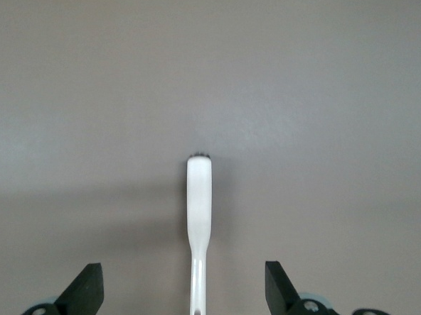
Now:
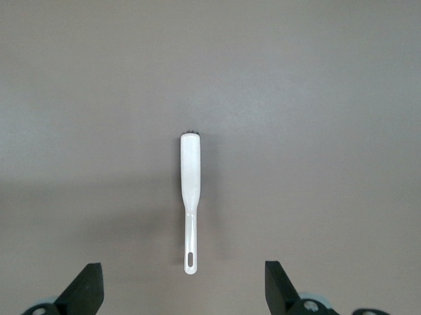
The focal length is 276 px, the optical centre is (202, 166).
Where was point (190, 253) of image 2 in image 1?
[197, 312]
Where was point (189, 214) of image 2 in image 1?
[196, 259]
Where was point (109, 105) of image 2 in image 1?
[101, 120]
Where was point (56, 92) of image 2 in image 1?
[37, 105]
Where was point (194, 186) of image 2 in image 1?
[203, 224]
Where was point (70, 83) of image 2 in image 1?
[55, 94]
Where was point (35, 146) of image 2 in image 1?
[10, 169]
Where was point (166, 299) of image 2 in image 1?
out of view
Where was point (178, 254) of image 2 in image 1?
[183, 304]
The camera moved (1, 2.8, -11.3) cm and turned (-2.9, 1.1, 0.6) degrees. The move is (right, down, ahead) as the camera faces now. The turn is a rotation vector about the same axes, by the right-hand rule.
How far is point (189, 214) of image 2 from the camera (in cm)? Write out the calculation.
In image 1: (196, 259)
Lens distortion: small
Without the rotation = (196, 259) rotated by (2.9, -1.1, -0.6) degrees = (192, 244)
Disparity in y = 244 - 214 = 30 px
Pixels from centre = 244 - 166 = 78 px
Depth = (focal length * move down - pixels from centre * move ahead) / disparity = (276 * 2.8 - 78 * (-11.3)) / 30 = (772.8 - (-881.4)) / 30 = 1654.2 / 30 = 55.1 cm
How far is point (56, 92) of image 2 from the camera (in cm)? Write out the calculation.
In image 1: (37, 105)
Lens distortion: small
Without the rotation = (37, 105) rotated by (2.9, -1.1, -0.6) degrees = (27, 91)
Disparity in x = 27 - 56 = -29 px
Pixels from centre = 27 - 202 = -175 px
Depth = (focal length * move right - pixels from centre * move ahead) / disparity = (276 * 1 - (-175) * (-11.3)) / (-29) = (276 - 1977.5) / (-29) = -1701.5 / (-29) = 58.7 cm
